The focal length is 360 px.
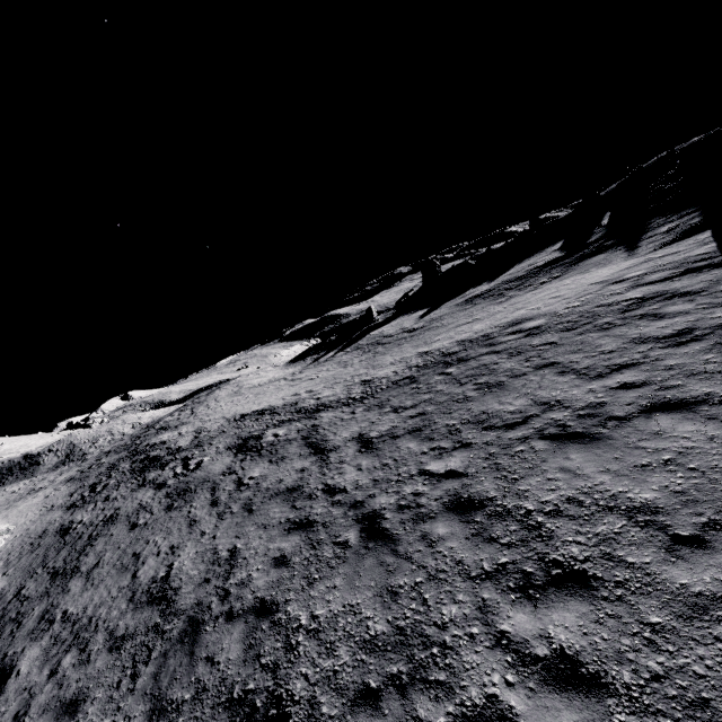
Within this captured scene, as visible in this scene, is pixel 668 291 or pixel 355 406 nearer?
pixel 668 291

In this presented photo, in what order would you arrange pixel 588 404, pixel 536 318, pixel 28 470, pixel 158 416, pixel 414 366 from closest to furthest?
1. pixel 588 404
2. pixel 536 318
3. pixel 414 366
4. pixel 28 470
5. pixel 158 416

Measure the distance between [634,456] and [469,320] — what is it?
1824 centimetres

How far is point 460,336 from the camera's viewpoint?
1977 centimetres

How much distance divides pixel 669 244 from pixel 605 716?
19.5 meters

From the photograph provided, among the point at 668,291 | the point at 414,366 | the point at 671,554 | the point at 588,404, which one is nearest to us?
the point at 671,554

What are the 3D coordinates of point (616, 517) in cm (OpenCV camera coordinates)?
(345, 211, 487)

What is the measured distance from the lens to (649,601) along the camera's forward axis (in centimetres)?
380

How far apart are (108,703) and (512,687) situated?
723cm

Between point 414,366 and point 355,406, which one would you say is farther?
point 414,366

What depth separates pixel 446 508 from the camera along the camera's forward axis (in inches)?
265

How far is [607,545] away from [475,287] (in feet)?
121

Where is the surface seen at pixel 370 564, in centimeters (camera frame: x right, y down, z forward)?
(17, 359, 636)

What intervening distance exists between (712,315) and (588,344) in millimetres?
2646

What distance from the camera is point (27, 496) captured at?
1110 inches

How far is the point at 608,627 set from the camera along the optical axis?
3764 millimetres

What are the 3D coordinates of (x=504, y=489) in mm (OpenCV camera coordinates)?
(2565, 2283, 6438)

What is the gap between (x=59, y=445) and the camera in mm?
44062

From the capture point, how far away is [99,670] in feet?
24.4

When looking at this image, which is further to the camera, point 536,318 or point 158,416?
point 158,416

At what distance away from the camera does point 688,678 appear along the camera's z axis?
313cm

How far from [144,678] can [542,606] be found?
23.4 ft

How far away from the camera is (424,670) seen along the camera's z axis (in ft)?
14.0
